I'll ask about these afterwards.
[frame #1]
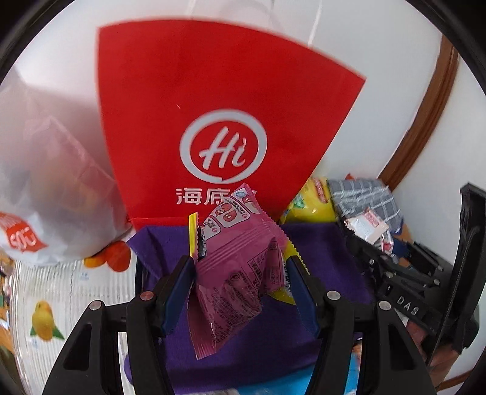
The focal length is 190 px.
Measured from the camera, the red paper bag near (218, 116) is 5.5 inches away.
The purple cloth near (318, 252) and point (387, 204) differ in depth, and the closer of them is the purple cloth near (318, 252).
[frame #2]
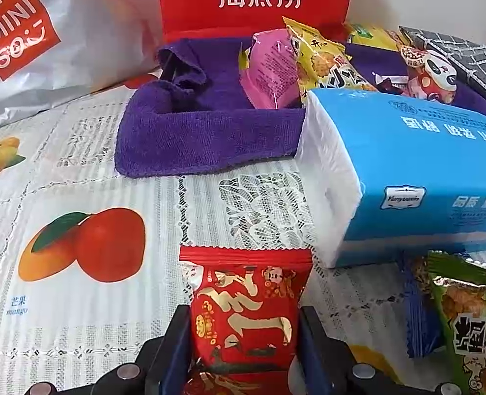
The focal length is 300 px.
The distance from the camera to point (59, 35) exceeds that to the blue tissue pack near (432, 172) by 5.2 inches.
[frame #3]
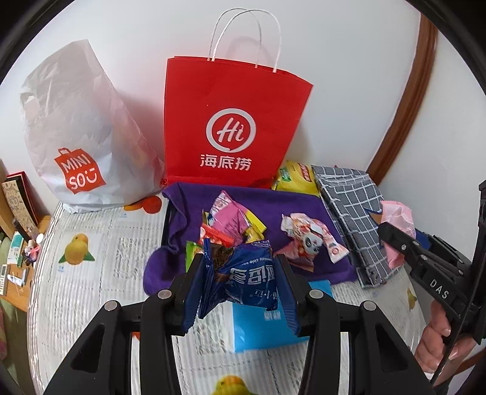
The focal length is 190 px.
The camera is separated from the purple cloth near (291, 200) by 16.2 inches.
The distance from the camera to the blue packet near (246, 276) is 4.2 inches.
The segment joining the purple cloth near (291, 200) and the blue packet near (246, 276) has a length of 13.1 inches.
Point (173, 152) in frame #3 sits 12.1 inches from the camera.
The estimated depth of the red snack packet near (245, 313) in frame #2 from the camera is 3.7 inches.
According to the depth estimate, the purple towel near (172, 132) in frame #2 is 6.9 inches from the camera.
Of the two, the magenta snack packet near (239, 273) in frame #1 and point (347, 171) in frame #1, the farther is point (347, 171) in frame #1.
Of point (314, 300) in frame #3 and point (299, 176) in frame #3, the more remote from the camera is point (299, 176) in frame #3.
